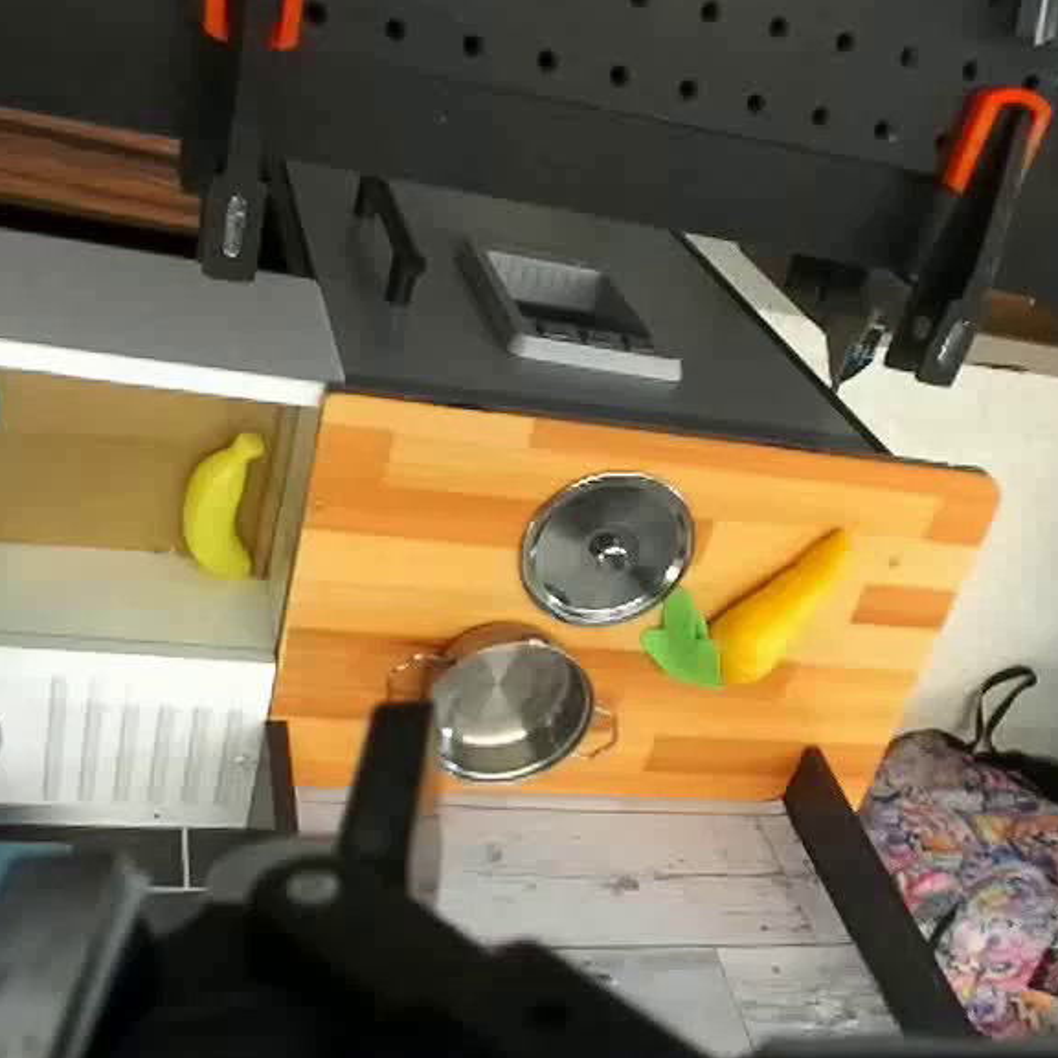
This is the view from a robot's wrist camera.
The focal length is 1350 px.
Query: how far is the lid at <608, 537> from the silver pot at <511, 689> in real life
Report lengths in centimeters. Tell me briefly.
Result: Looks like 10.6 cm.
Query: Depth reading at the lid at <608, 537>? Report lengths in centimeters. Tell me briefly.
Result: About 71.7 cm from the camera.
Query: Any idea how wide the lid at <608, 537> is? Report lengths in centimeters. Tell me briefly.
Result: roughly 9.3 cm
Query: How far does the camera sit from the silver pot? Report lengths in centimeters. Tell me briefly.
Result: Roughly 75.3 cm.
